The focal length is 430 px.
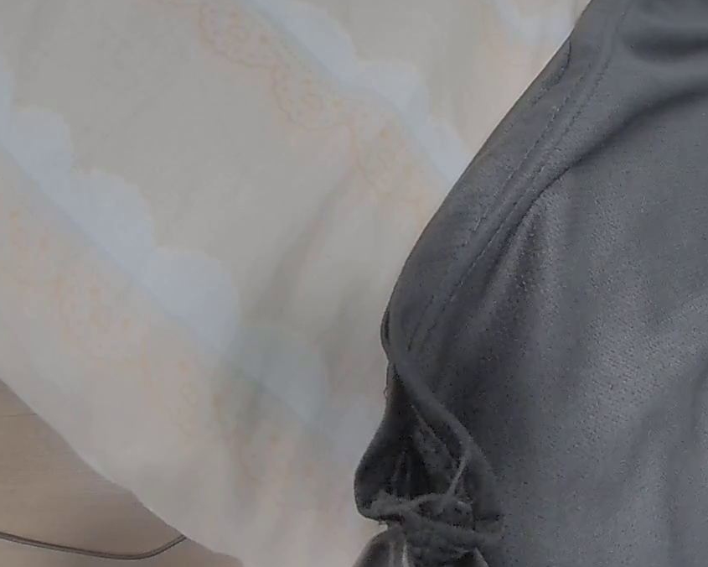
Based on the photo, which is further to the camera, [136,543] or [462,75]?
[136,543]

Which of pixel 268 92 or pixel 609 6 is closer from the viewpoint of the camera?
pixel 268 92

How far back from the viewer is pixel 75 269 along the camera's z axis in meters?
0.097

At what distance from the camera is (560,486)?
0.343ft

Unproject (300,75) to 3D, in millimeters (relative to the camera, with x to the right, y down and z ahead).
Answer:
(-16, -58, 117)

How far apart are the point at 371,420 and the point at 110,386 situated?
6.5 cm

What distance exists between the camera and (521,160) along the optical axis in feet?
0.401

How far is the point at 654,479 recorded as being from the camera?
111 millimetres

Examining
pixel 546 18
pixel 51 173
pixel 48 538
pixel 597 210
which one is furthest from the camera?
pixel 48 538

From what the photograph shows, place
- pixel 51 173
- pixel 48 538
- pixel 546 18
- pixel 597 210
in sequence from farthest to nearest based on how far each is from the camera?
pixel 48 538, pixel 546 18, pixel 597 210, pixel 51 173

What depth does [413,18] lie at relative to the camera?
0.131 metres

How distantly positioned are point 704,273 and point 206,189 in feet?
0.573

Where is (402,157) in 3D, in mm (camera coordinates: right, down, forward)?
(13, -35, 120)

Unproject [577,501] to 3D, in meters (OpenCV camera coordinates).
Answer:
(0.062, 0.062, 0.104)

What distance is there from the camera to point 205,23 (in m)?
0.114

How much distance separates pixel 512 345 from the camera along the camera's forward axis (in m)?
0.113

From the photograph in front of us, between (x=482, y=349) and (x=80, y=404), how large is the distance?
0.105m

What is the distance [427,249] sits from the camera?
11.5 centimetres

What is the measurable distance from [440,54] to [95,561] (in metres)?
0.590

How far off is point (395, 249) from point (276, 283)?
0.032 metres

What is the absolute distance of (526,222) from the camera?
12.1 cm

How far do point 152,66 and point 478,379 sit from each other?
12.0cm

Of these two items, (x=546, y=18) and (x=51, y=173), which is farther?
(x=546, y=18)
